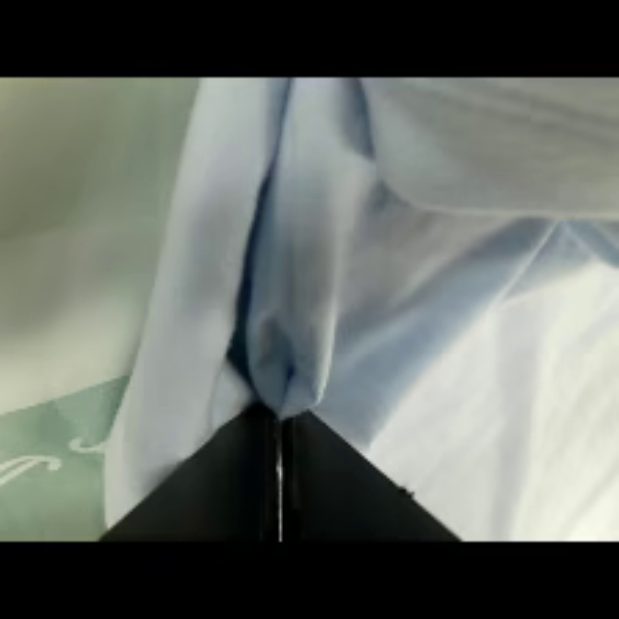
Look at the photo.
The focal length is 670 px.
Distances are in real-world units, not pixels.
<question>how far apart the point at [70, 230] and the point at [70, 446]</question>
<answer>5.8 cm</answer>
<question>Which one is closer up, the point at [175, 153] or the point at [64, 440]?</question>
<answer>The point at [175, 153]</answer>
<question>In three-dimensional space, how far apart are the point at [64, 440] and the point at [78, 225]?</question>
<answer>5.7 cm</answer>
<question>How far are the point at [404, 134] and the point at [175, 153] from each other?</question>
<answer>5.9 cm</answer>
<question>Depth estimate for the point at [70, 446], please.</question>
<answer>16.4 cm</answer>
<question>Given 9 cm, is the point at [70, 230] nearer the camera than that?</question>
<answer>No</answer>
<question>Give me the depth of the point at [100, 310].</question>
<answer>14.8 cm</answer>
